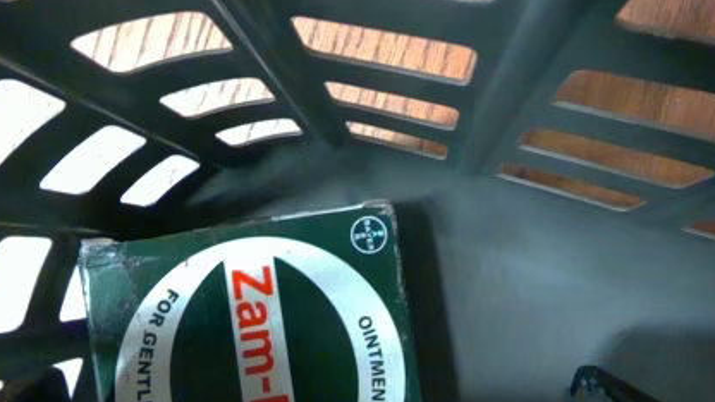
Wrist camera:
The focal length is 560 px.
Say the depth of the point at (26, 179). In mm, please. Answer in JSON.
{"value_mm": 87}
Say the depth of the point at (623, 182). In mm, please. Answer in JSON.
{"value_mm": 98}
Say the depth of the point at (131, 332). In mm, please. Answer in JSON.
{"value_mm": 102}
